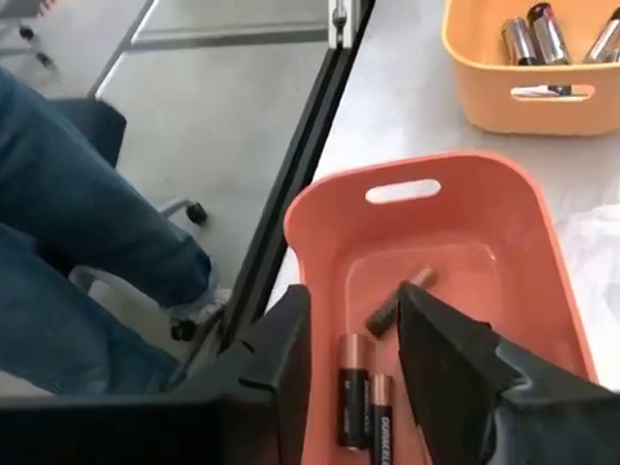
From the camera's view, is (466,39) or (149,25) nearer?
(466,39)

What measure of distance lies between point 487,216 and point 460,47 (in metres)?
0.122

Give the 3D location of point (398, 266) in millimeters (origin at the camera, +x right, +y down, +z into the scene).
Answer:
(47, 18, 220)

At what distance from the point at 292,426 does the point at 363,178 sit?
133 millimetres

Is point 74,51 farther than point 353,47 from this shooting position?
Yes

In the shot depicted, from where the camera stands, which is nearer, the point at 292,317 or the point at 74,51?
the point at 292,317

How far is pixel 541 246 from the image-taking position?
0.515 ft

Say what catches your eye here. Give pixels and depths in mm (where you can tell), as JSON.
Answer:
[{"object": "yellow bin", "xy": [558, 97]}, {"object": "salmon-coloured bin", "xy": [518, 246], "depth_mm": 180}]

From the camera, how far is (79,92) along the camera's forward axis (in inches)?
69.99

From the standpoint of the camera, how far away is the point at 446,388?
79 mm

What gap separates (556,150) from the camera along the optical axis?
0.229m

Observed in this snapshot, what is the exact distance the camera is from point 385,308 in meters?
0.210

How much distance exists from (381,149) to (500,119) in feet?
0.238

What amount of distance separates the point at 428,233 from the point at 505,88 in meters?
0.088

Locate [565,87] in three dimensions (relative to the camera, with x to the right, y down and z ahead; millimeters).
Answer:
(135, -77, 216)

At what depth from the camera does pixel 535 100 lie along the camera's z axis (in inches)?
8.61

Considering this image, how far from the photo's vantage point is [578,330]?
0.439 ft

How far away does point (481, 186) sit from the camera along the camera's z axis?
0.181m
